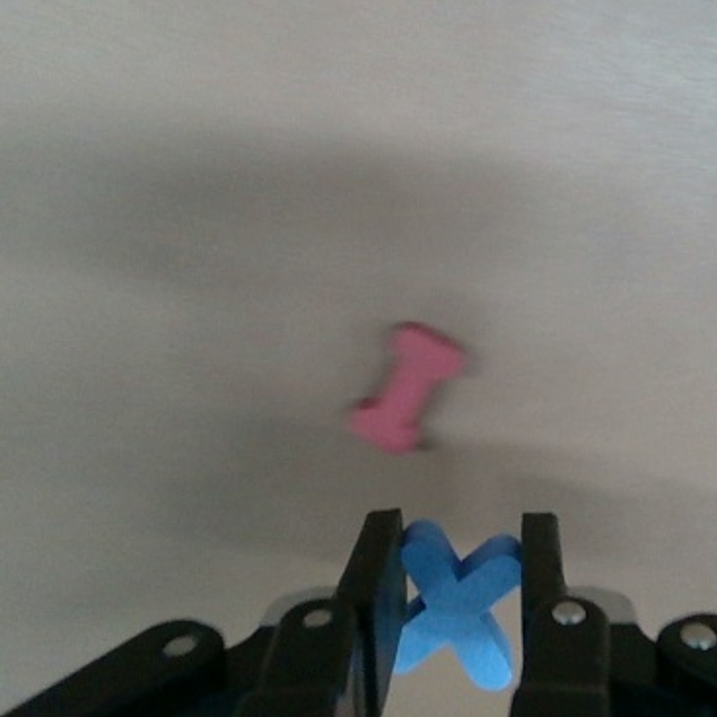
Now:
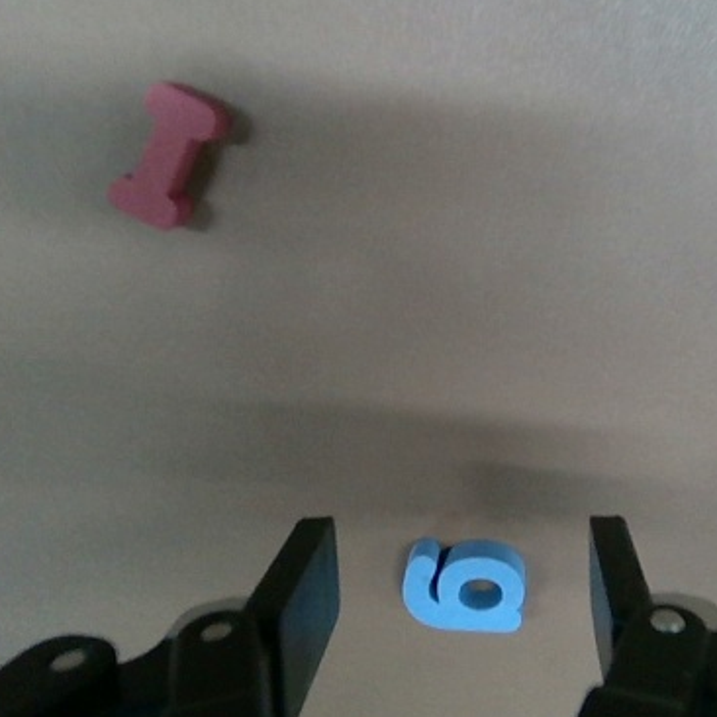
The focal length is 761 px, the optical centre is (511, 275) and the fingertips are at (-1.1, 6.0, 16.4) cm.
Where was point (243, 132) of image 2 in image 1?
[472, 365]
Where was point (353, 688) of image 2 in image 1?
out of view
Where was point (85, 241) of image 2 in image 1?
[323, 459]
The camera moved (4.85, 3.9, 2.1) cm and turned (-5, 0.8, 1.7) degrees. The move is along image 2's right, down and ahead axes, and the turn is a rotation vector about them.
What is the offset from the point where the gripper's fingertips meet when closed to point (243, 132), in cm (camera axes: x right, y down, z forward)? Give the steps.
Match in image 1: (472, 365)
Lens distortion: small
Corrected for the turn = (472, 365) rotated by (5, -0.8, -1.7) degrees = (463, 299)
Disparity in x = 463 - 243 = 220 px
Pixels from centre = 463 - 511 = -48 px
Depth = (focal length × move right - pixels from centre × move ahead) / disparity = (761 × 4.85 - (-48) × 2.1) / 220 = (3690.85 - (-100.8)) / 220 = 3791.65 / 220 = 17.2 cm
Right of the camera = (x - centre x) × depth / focal length = (243 - 511) × 17.2 / 761 = -6.1 cm
Down from the camera = (y - centre y) × depth / focal length = (132 - 275) × 17.2 / 761 = -3.2 cm
Offset = (right, down, depth) - fingertips = (-6.1, -3.2, 17.2) - (-1.1, 6.0, 16.4) = (-5.0, -9.2, 0.8) cm
Would closing now pinch that exact spot? no
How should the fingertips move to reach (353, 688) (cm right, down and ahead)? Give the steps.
Match in image 1: out of view, so can't triangulate
Depth by eye ≈ 21.5 cm
Right of the camera = (x - centre x) × depth / focal length = (353 - 511) × 21.5 / 761 = -4.5 cm
Down from the camera = (y - centre y) × depth / focal length = (688 - 275) × 21.5 / 761 = 11.7 cm
Offset = (right, down, depth) - fingertips = (-4.5, 11.7, 21.5) - (-1.1, 6.0, 16.4) = (-3.4, 5.7, 5.1) cm
Would closing now pinch that exact spot? no
